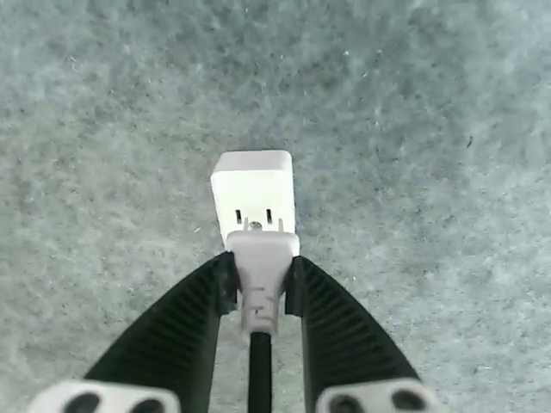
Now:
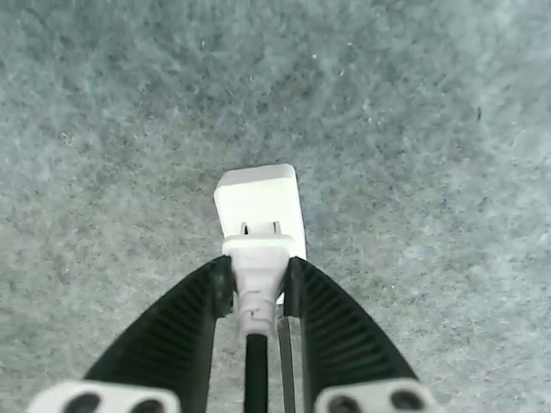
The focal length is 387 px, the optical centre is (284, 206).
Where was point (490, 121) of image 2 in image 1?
[474, 151]
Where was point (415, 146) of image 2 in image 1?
[408, 157]
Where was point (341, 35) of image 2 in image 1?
[374, 41]
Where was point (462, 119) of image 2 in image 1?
[452, 143]
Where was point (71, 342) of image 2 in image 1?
[12, 276]
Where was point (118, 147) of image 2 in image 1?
[128, 86]
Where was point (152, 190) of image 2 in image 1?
[151, 138]
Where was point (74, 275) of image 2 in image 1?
[38, 206]
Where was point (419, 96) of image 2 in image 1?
[424, 114]
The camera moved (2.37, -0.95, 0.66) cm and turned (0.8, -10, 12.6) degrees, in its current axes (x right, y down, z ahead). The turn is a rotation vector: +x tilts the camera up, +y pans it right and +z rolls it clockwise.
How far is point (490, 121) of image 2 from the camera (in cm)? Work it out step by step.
Match in image 1: (474, 151)
Lens distortion: small
Without the rotation = (474, 151) rotated by (-0.8, 10, -12.6) degrees = (547, 99)
Disparity in x = 547 - 490 = 57 px
Pixels from centre = 547 - 284 = 263 px
Depth = (focal length × move right - pixels from centre × move ahead) / disparity = (387 × 2.37 - 263 × 0.66) / 57 = (917.19 - 173.58) / 57 = 743.61 / 57 = 13.0 cm
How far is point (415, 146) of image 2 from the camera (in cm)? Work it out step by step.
Match in image 1: (408, 157)
Lens distortion: small
Without the rotation = (408, 157) rotated by (-0.8, 10, -12.6) degrees = (472, 124)
Disparity in x = 472 - 415 = 57 px
Pixels from centre = 472 - 284 = 188 px
Depth = (focal length × move right - pixels from centre × move ahead) / disparity = (387 × 2.37 - 188 × 0.66) / 57 = (917.19 - 124.08) / 57 = 793.11 / 57 = 13.9 cm
